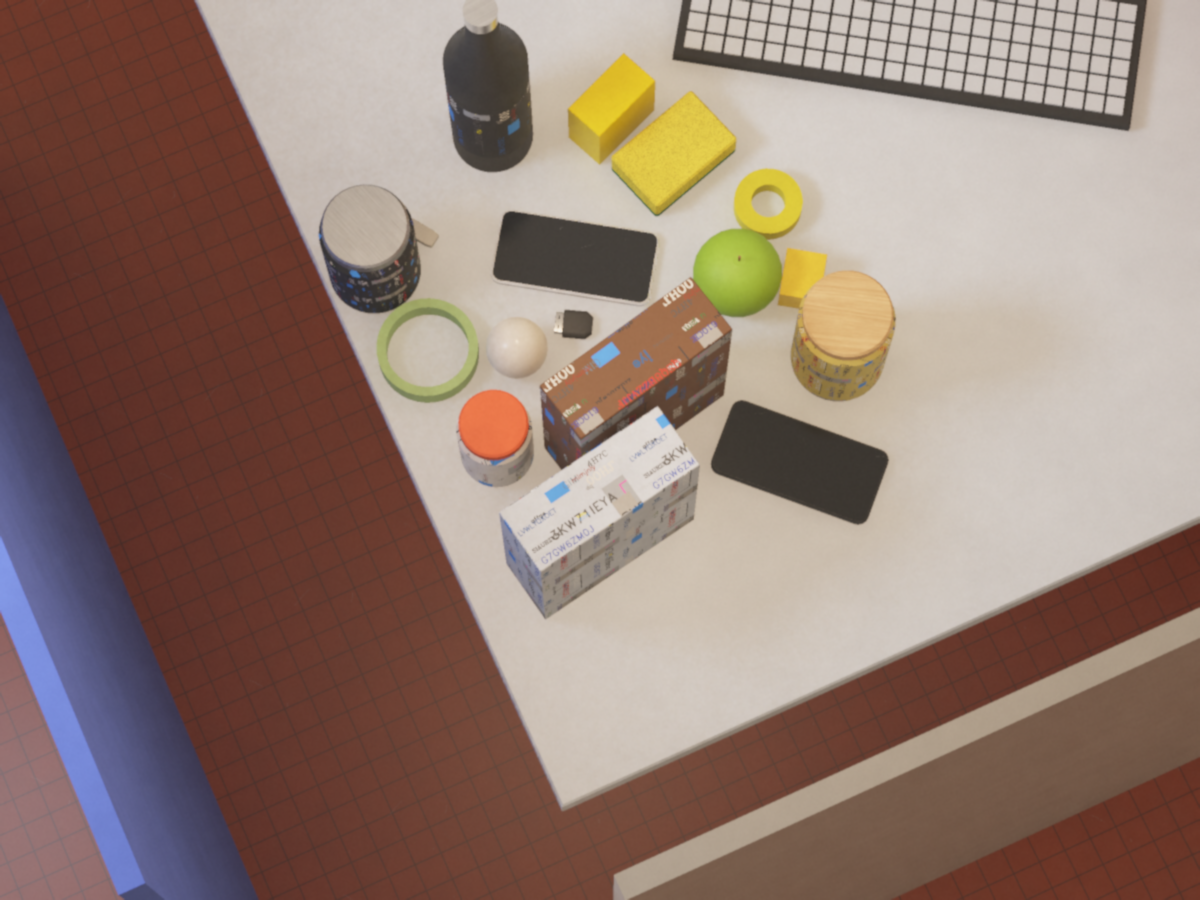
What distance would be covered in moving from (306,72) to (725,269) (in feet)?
1.491

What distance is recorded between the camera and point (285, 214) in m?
3.621

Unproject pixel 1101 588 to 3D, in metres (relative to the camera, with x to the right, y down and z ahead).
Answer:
(0.560, 0.155, 3.507)

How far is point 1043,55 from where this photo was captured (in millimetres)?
2952

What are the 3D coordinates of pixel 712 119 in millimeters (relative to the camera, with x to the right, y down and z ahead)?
(105, -307, 2920)

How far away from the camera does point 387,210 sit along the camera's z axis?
109.93 inches

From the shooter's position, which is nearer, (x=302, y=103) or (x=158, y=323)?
(x=302, y=103)

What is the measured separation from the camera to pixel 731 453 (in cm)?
286.4

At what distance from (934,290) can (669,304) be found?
33.7 cm

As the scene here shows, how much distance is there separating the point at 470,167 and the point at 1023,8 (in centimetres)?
54.3

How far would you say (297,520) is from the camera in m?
3.529

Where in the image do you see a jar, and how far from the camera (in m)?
(842, 335), 2.754 m

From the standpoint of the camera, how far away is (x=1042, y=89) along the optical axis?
2.943 m

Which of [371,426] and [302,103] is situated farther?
[371,426]

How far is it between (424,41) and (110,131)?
783 mm

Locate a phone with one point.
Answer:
(799, 462)

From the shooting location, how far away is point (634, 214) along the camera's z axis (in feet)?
9.616

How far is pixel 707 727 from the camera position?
2809 mm
